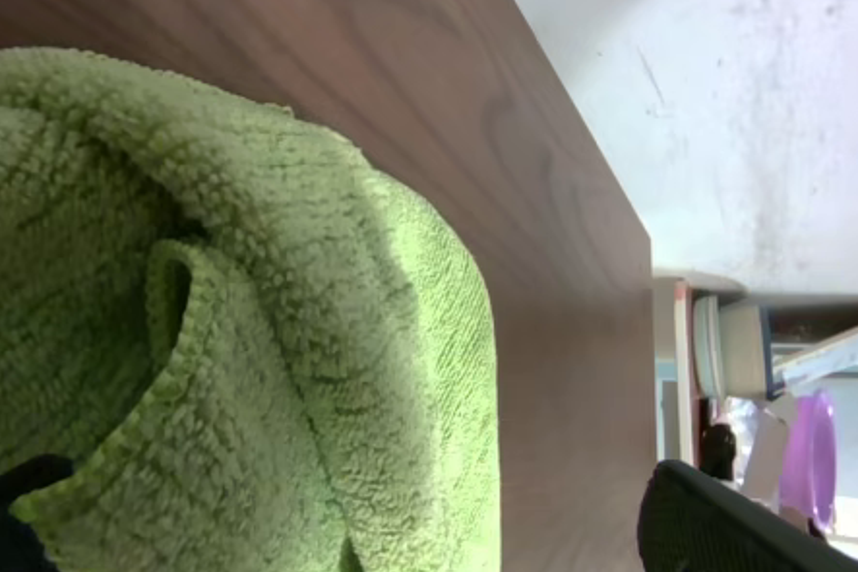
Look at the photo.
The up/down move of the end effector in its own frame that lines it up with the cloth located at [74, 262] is 3.1 cm up.
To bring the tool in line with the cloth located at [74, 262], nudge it left.
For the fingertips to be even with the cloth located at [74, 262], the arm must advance 1.4 cm.
